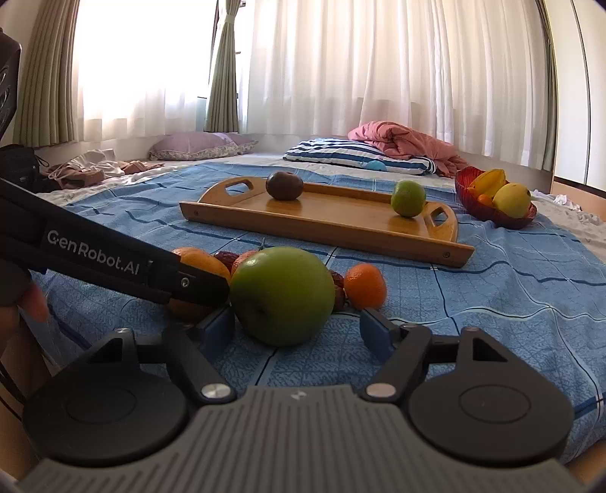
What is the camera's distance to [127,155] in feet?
4.182

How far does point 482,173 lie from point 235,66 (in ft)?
5.788

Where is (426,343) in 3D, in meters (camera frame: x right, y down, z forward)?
(0.040, 0.032, 0.078)

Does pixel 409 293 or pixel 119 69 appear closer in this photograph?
pixel 409 293

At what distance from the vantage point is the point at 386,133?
116.8cm

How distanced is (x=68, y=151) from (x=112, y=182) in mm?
534

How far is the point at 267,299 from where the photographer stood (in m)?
0.129

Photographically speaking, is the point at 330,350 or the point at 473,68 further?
the point at 473,68

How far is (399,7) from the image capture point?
51.93 inches

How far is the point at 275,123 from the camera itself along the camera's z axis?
186.9 cm

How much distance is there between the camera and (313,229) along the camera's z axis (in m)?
0.324

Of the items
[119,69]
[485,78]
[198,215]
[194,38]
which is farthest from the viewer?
[194,38]

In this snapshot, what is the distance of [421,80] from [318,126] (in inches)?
30.49

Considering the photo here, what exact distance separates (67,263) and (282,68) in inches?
80.53

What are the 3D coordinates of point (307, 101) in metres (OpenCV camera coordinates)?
(0.049, -0.942, 1.759)

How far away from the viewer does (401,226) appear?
0.388 metres

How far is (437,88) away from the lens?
1450 millimetres

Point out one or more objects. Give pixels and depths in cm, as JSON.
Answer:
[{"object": "green apple", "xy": [282, 296], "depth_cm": 12.9}]
